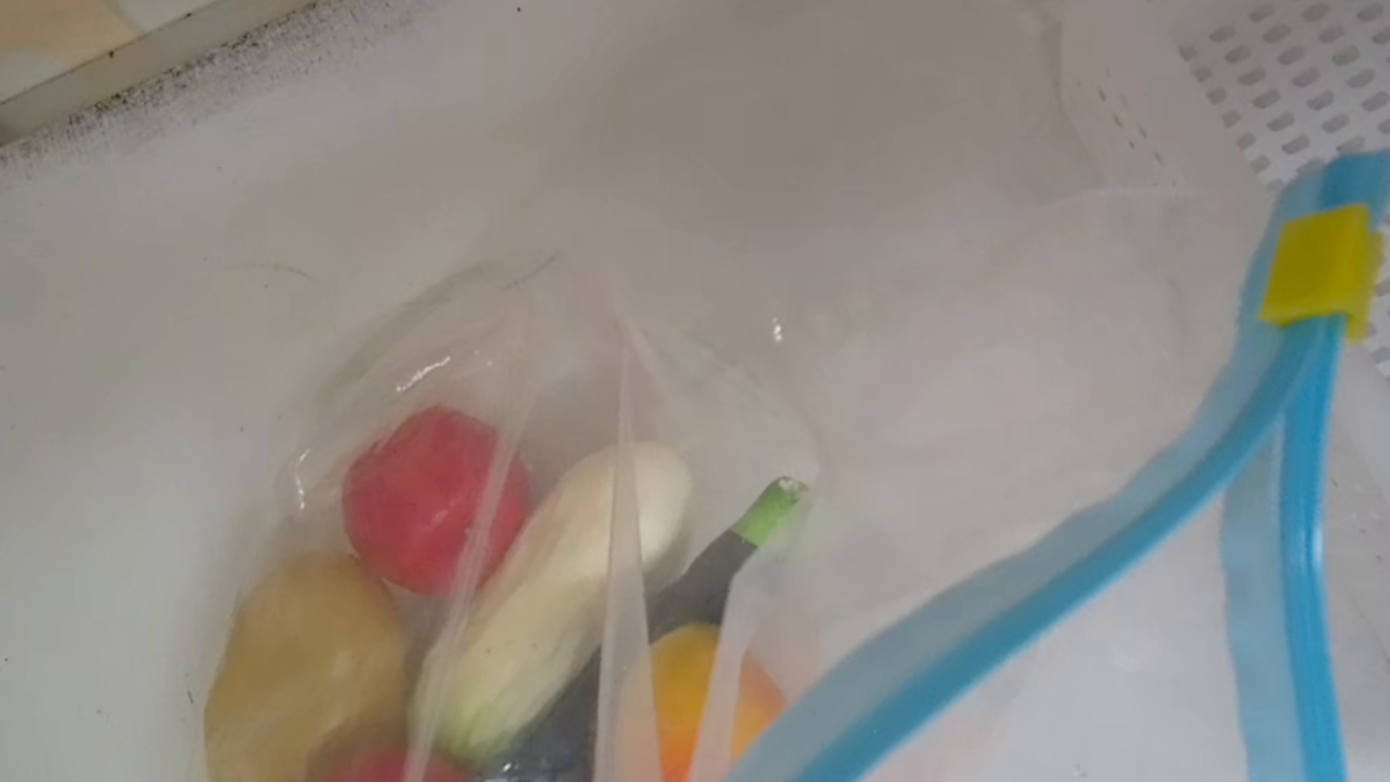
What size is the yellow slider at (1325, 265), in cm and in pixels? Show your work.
True size ≈ 1.3 cm
Edge pixels: (1315, 318), (1338, 207)
Size in pixels = sqrt((1338 - 1315)^2 + (318 - 207)^2) = 113 px
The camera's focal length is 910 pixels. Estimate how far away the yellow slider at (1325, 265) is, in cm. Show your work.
Distance = focal length * true size / size in pixels = 910 * 1.3 / 113 = 10.5 cm
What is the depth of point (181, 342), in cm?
37.1
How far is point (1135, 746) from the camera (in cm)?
31.1
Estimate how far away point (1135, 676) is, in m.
0.314
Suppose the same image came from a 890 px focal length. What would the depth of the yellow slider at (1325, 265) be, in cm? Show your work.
Distance = focal length * true size / size in pixels = 890 * 1.3 / 113 = 10.2 cm
